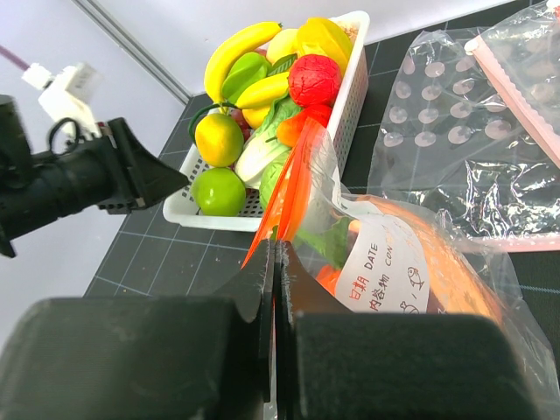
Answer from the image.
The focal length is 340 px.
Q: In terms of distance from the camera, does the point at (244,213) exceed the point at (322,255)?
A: Yes
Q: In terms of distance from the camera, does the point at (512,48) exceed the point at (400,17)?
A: No
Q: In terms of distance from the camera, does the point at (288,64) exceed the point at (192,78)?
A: No
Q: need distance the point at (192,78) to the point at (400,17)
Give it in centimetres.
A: Roughly 54.1 cm
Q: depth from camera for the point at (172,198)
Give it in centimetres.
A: Roughly 51.4 cm
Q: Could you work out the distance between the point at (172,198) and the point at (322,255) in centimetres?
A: Roughly 40.0 cm
